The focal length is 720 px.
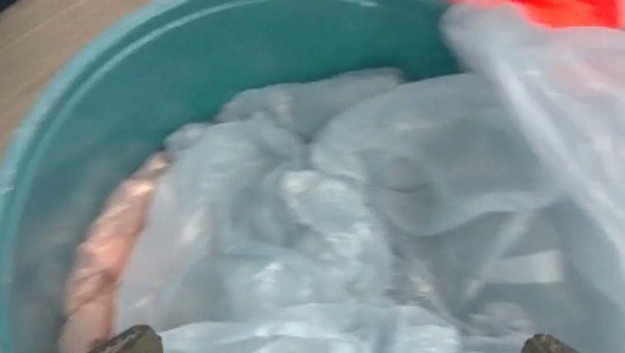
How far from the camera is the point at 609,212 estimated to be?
210 mm

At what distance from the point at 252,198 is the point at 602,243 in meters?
0.16

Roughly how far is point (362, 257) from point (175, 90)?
106 mm

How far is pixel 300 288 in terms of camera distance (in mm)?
309

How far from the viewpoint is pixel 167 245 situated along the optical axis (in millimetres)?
316

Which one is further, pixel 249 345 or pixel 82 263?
pixel 82 263

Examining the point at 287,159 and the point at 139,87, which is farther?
the point at 287,159

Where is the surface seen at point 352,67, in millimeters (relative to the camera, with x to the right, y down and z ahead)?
(18, -48, 329)

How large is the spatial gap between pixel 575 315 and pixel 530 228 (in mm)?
39

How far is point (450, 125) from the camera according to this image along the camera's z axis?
0.948 ft

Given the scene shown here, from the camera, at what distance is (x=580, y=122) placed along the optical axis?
0.22 metres

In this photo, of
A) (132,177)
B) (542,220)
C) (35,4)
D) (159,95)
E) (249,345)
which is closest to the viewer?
(249,345)

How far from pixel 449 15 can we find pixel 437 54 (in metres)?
0.04

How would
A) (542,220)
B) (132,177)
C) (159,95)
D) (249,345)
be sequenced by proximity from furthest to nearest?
(132,177) → (159,95) → (542,220) → (249,345)

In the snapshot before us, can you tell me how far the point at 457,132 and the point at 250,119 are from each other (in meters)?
0.10

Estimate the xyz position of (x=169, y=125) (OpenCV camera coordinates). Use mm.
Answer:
(-62, -22, 325)

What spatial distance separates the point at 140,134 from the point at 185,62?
1.51 inches

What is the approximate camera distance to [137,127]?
0.30 meters

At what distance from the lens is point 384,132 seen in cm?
31.2

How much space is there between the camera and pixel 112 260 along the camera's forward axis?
0.32 meters

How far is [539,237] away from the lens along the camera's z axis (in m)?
0.28

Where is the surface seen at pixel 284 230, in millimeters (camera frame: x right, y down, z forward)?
(-12, 25, 326)
